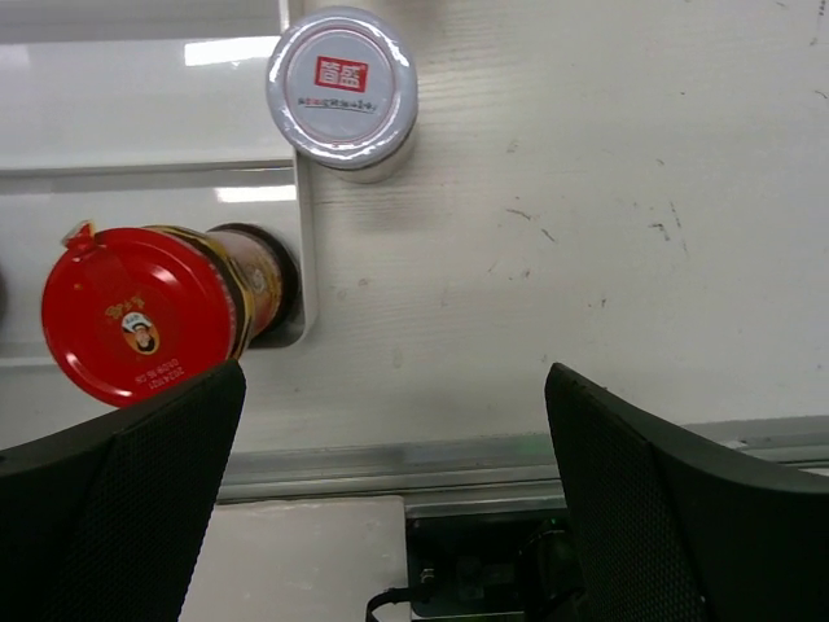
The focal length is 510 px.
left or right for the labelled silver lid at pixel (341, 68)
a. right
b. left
b.
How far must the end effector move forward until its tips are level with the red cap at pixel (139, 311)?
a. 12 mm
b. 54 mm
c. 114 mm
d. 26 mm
d.
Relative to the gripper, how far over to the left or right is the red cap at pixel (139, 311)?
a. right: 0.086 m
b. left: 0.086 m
b.
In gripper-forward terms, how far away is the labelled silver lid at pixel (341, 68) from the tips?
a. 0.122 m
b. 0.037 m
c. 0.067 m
a.
